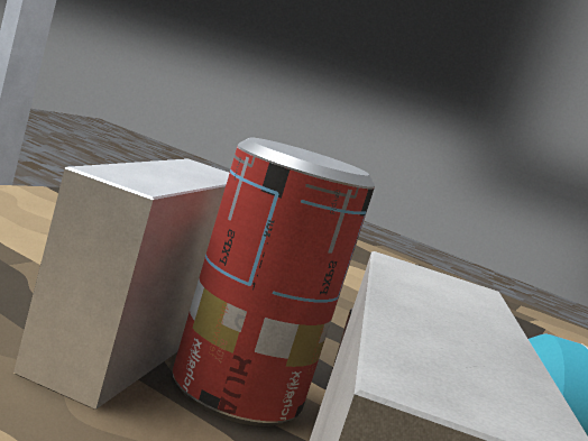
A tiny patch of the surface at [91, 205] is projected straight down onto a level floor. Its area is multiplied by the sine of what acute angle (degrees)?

0 deg

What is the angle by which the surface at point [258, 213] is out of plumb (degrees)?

0 deg

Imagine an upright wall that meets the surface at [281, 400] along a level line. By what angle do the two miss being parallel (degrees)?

0 deg

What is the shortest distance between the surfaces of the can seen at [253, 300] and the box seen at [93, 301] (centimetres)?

0.8 cm

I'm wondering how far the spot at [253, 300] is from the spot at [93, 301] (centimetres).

6.8 cm

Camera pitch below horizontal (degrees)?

10 deg

